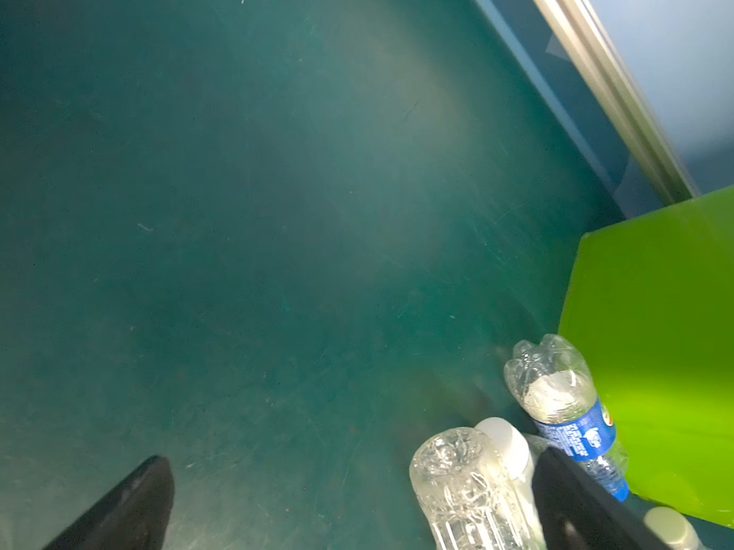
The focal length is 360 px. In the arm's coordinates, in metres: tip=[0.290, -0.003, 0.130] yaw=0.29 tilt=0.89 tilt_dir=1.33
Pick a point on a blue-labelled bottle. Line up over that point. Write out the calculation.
Blue-labelled bottle: at (549, 380)
Where the gripper would land: (225, 413)
Error right in the picture: about 0.232 m
Error up in the picture: about 0.011 m
Picture right, in the arm's axes = (cos(yaw), sin(yaw)) = (cos(0.29), sin(0.29)) = (0.958, 0.286)
Picture up, in the arm's axes = (-sin(yaw), cos(yaw)) = (-0.286, 0.958)
Move = error right * picture right + error up * picture up = 0.232 * (0.958, 0.286) + 0.011 * (-0.286, 0.958) = (0.219, 0.077) m
Goal = tip + move = (0.290, -0.003) + (0.219, 0.077) = (0.509, 0.074) m
Distance to move = sqrt(0.219^2 + 0.077^2) = 0.232 m
Lined up before moving (within 0.02 m)? 0.232 >= 0.02, so no
